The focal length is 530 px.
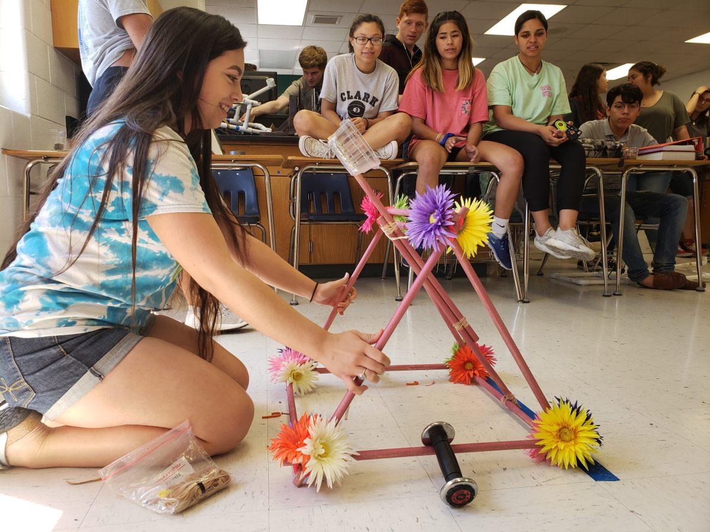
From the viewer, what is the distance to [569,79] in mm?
10188

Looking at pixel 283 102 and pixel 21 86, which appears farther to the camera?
pixel 283 102

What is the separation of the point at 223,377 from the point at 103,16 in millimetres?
1480

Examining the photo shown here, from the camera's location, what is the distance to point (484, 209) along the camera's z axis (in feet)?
3.28

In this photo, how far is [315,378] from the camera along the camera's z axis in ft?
4.69

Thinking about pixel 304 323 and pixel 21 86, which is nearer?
pixel 304 323

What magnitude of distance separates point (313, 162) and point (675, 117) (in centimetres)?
335

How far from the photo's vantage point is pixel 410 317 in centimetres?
233

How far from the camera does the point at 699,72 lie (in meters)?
9.64

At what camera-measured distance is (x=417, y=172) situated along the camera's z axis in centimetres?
268

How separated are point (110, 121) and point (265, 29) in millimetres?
7363

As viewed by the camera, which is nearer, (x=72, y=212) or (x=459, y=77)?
(x=72, y=212)

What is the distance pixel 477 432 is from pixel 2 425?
3.08ft

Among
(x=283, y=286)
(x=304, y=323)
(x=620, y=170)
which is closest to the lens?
(x=304, y=323)

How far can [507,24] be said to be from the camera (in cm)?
718

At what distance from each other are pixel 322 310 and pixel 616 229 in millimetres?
1963

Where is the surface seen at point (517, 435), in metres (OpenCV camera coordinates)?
(0.36, 0.37, 1.16)

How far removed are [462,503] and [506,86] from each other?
96.9 inches

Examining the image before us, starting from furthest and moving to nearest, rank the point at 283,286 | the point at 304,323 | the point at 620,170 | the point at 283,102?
the point at 283,102 → the point at 620,170 → the point at 283,286 → the point at 304,323

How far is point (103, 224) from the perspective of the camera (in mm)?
916

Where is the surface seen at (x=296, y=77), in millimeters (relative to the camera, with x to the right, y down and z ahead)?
(-1107, -3553, 9938)

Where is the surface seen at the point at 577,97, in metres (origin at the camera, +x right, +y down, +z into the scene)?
(1.66, -1.26, 3.93)

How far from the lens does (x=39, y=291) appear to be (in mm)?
896
